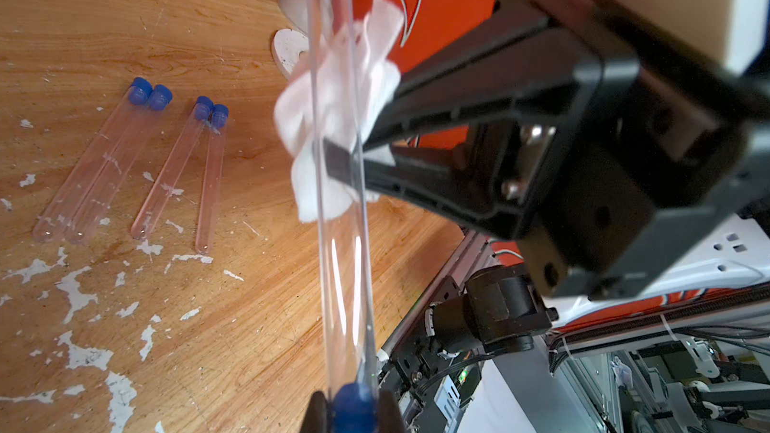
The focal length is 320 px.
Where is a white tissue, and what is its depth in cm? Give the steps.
Location: (374, 34)
Opposite edges: (293, 164), (393, 4)
Size in the image = sqrt((393 - 293)^2 + (164 - 4)^2) = 189 px
Actual size ≈ 6.2 cm
Depth = focal length * actual size / size in the image = 320 * 6.2 / 189 = 10.5 cm
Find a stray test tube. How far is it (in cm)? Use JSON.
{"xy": [78, 231], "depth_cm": 22.5}
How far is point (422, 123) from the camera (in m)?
0.107
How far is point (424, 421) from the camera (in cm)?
36.3
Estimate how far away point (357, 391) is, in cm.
8.6
